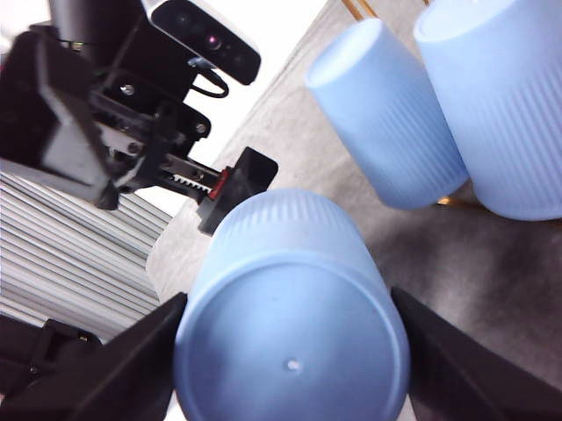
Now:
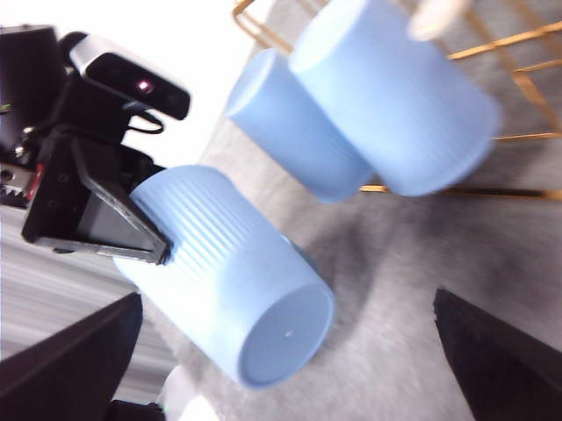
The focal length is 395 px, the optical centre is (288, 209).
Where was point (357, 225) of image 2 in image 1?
[419, 239]
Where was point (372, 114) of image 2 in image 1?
[512, 110]
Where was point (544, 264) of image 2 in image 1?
out of view
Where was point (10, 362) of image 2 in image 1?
on the gripper
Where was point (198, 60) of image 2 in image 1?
[250, 33]
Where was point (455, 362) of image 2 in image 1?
on the gripper
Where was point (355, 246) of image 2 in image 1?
[413, 261]
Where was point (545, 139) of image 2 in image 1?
out of view
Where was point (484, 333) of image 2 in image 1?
on the gripper
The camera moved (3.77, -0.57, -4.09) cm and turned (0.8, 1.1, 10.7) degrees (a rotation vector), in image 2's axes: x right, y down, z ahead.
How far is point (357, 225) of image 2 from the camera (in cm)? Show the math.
In image 1: (419, 239)
Lens distortion: small
Corrected for the turn = (419, 239) rotated by (-0.8, -1.1, -10.7) degrees = (415, 220)
Disparity in x = 415 − 357 = 58 px
Pixels from centre = 415 − 288 = 127 px
Depth = (focal length × move right − pixels from centre × move ahead) ÷ disparity = (395 × 3.77 − 127 × (-4.09)) ÷ 58 = (1489.15 − (-519.43)) ÷ 58 = 2008.58 ÷ 58 = 34.6 cm
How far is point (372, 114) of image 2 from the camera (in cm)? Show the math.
In image 1: (512, 110)
Lens distortion: small
Corrected for the turn = (512, 110) rotated by (-0.8, -1.1, -10.7) degrees = (480, 78)
Disparity in x = 480 − 372 = 108 px
Pixels from centre = 480 − 288 = 192 px
Depth = (focal length × move right − pixels from centre × move ahead) ÷ disparity = (395 × 3.77 − 192 × (-4.09)) ÷ 108 = (1489.15 − (-785.28)) ÷ 108 = 2274.43 ÷ 108 = 21.1 cm
